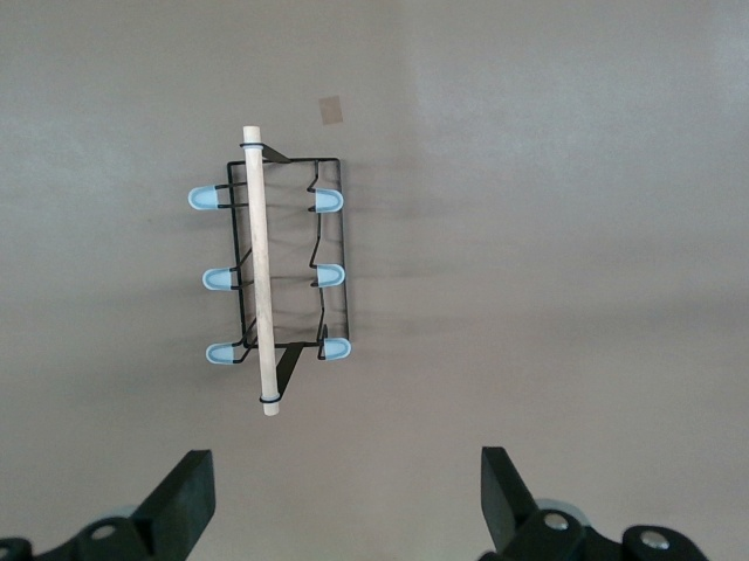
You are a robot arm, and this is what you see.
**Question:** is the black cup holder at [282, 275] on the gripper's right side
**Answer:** nope

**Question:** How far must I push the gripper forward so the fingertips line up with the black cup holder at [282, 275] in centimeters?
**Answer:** Looking down the gripper's axis, the fingertips are behind the black cup holder at [282, 275] by 40.2 cm.

